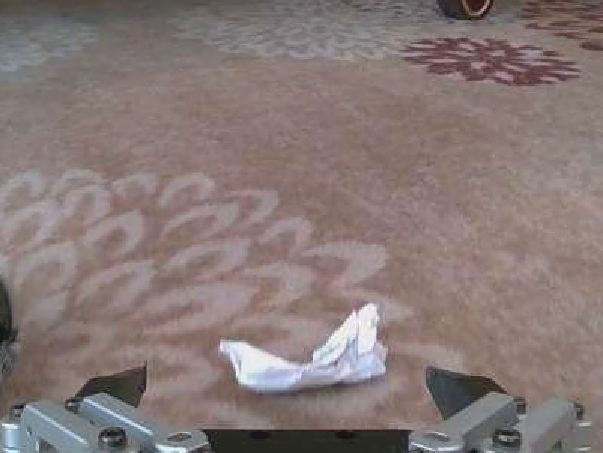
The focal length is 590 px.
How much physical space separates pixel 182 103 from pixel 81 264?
282 mm

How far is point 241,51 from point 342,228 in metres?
0.43

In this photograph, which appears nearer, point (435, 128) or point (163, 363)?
point (163, 363)

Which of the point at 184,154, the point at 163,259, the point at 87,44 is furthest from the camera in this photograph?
the point at 87,44

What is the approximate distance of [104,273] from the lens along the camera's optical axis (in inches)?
13.27

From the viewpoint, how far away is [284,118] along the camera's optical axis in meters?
0.56

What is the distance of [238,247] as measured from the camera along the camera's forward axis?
14.43 inches

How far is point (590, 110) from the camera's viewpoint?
1.954ft

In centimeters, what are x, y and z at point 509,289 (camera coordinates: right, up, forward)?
(11.6, -3.6, 34.0)

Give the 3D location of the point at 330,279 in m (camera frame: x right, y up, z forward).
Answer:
(0.016, -0.030, 0.342)

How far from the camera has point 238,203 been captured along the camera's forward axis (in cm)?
41.5

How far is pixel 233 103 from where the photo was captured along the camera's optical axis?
1.934 ft

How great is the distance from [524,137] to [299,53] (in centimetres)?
32.3

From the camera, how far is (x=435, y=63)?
0.73 meters

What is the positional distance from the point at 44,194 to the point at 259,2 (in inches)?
28.42

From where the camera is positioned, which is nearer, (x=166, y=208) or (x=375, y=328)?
(x=375, y=328)

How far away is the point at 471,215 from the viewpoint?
0.41m

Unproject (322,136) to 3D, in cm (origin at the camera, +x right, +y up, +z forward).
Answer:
(1.8, 7.9, 52.2)

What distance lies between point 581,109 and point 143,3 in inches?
28.67

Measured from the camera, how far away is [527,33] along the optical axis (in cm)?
86.2

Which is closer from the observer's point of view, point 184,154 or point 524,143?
point 184,154

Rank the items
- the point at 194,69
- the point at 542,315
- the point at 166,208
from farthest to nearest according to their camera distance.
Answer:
1. the point at 194,69
2. the point at 166,208
3. the point at 542,315

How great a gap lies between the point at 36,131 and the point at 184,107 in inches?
5.49
